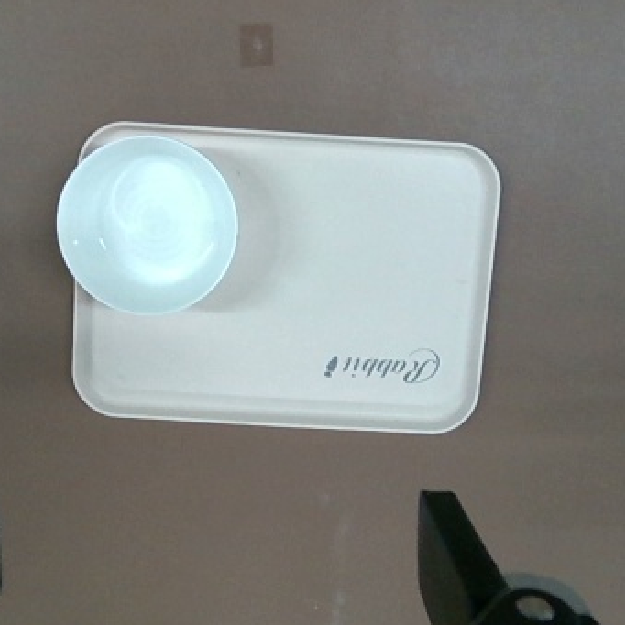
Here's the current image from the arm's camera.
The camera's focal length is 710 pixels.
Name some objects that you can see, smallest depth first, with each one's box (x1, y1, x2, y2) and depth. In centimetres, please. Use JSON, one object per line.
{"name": "light blue bowl", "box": [57, 136, 238, 315], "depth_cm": 50.7}
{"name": "white rectangular tray", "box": [73, 123, 500, 433], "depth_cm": 53.2}

